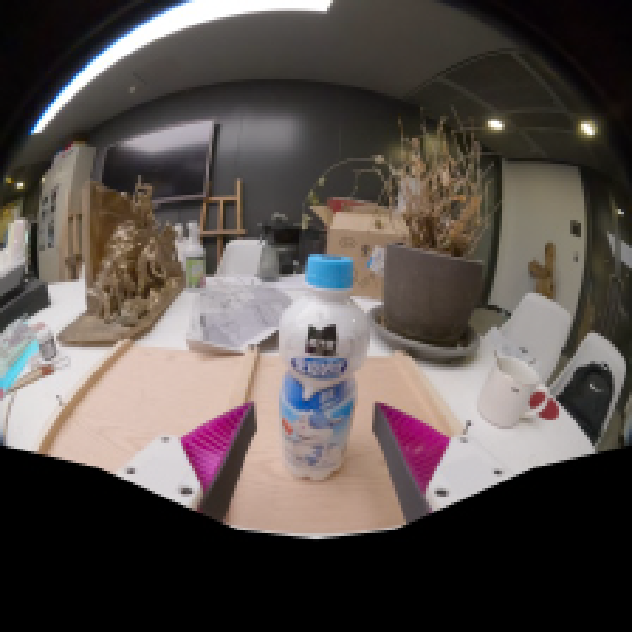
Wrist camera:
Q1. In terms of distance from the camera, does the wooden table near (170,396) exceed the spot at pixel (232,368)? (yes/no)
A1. no

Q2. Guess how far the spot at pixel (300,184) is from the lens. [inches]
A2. 86.9 in

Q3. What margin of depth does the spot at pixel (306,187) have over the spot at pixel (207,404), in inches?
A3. 76.2 in

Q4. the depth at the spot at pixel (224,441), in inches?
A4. 4.1 in

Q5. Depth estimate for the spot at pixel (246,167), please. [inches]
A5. 80.7 in

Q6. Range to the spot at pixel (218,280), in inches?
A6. 33.7 in

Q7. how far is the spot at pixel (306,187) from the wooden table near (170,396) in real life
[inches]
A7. 93.7 in

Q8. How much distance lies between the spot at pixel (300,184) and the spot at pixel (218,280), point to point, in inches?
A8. 70.6 in

